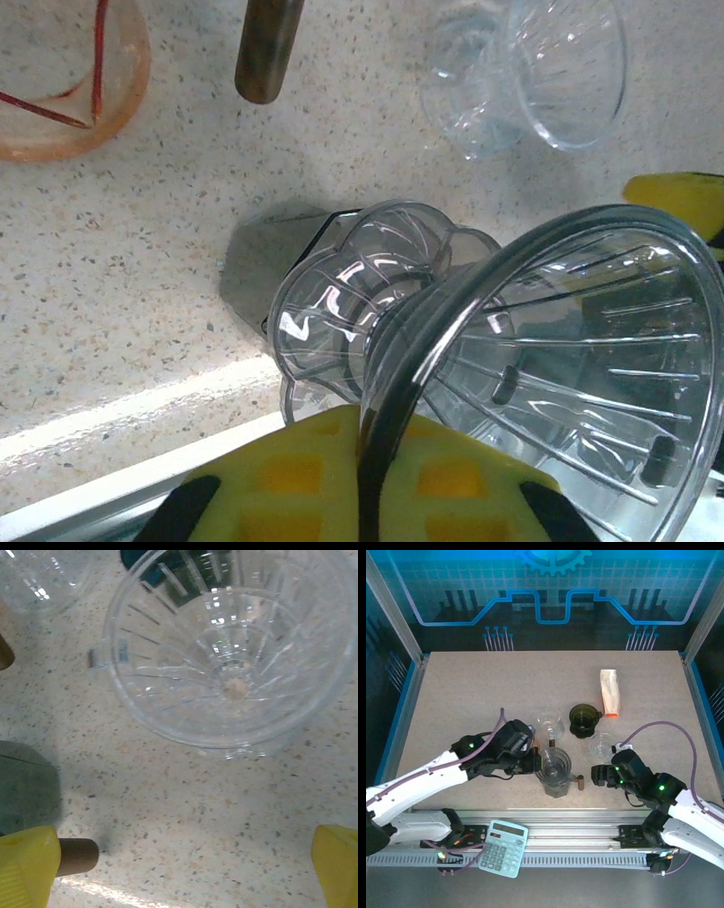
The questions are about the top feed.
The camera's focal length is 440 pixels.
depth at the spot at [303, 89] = 25.6 centimeters
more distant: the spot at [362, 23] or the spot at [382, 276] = the spot at [362, 23]
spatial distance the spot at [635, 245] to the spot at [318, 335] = 10.3 centimeters
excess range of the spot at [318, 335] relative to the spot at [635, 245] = 4.0 centimeters
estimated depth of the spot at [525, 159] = 35.0 centimeters
